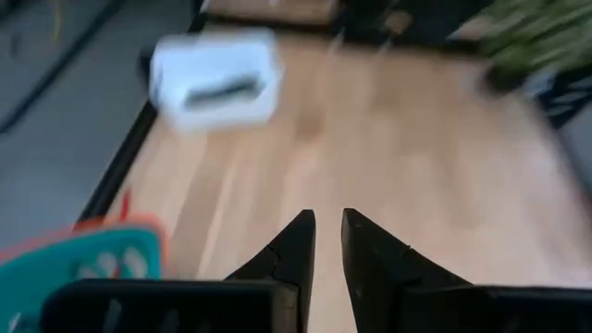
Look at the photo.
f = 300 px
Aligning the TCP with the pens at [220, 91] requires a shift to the left.
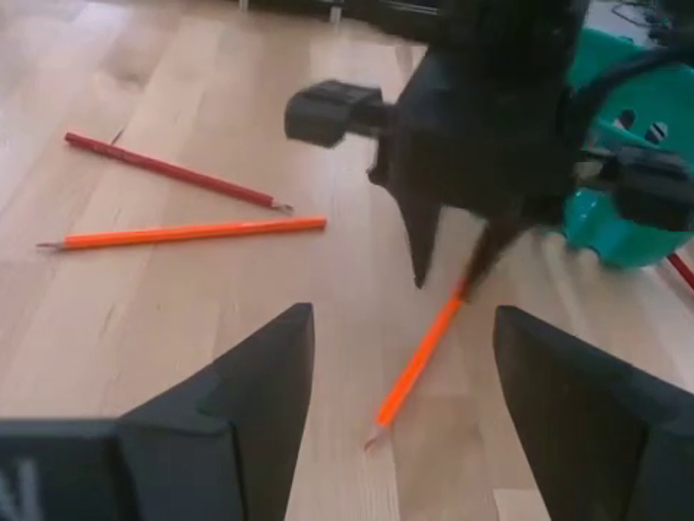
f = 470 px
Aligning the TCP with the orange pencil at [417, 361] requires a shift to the right.
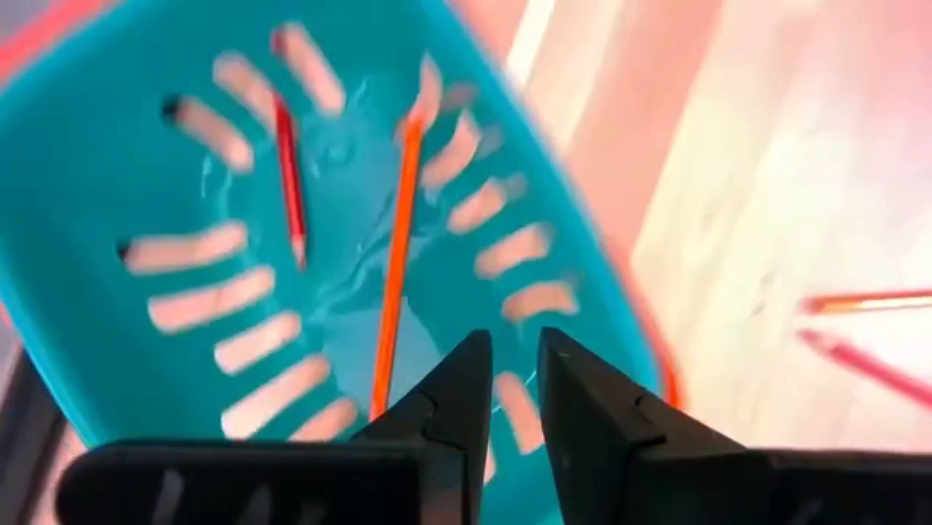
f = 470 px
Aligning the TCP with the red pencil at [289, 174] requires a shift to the left.
